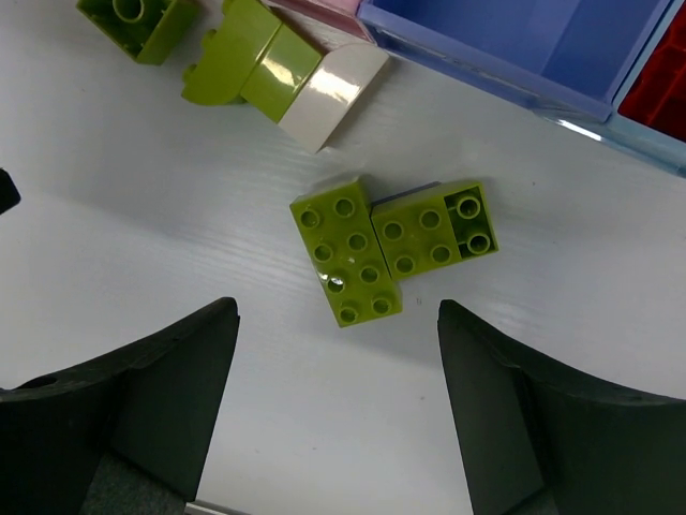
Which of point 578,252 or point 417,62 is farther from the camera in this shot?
point 578,252

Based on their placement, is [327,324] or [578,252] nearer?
[578,252]

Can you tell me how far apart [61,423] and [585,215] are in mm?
207

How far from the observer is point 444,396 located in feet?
0.79

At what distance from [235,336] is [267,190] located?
85 millimetres

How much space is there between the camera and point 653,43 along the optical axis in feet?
0.36

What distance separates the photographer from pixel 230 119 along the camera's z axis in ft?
0.65

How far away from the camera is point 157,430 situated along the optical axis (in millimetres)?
90

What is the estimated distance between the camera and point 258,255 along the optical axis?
0.22 metres

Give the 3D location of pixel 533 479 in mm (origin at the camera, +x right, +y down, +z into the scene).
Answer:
(31, 39, 71)

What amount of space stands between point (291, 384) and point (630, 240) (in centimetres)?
19.5

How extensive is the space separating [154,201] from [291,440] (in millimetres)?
166

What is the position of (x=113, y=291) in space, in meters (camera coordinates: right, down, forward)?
(-0.138, 0.021, 0.241)

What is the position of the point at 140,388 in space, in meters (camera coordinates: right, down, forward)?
(-0.042, 0.027, 0.083)

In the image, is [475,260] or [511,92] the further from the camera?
[475,260]

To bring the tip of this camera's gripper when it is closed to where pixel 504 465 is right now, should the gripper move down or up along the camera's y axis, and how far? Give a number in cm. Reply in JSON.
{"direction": "down", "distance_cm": 2.4}

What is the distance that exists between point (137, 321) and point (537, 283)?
0.733ft

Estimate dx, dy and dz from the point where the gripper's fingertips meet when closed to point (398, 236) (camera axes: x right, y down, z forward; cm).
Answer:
(2.5, -2.7, 2.9)

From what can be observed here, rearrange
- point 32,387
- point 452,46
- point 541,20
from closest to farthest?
1. point 32,387
2. point 452,46
3. point 541,20

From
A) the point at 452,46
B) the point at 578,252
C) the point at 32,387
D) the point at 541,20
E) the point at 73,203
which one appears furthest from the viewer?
the point at 73,203

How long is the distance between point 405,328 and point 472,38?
142 millimetres

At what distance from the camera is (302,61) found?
15.8 centimetres

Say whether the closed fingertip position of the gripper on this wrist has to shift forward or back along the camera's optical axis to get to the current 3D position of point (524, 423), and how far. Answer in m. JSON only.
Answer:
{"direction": "back", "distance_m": 0.075}

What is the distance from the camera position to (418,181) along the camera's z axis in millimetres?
199

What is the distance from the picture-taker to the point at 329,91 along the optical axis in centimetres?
16.1

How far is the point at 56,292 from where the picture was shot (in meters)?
0.25

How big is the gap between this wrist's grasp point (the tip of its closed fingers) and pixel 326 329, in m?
0.09
